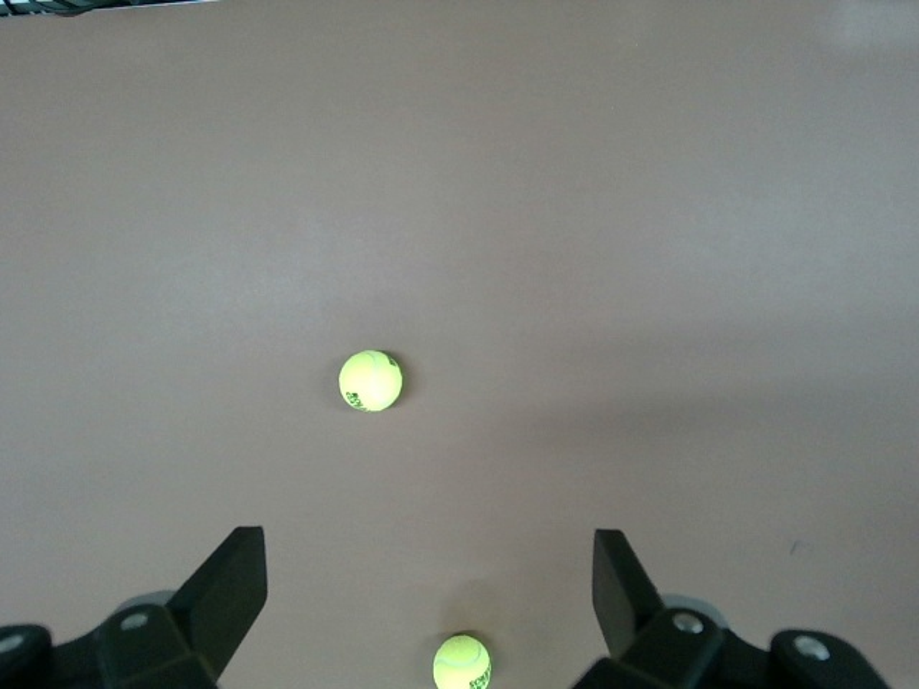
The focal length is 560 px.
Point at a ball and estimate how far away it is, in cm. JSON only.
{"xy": [371, 376], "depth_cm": 59.5}
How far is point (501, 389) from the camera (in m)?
0.651
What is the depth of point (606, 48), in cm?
61.7
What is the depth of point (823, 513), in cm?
66.3
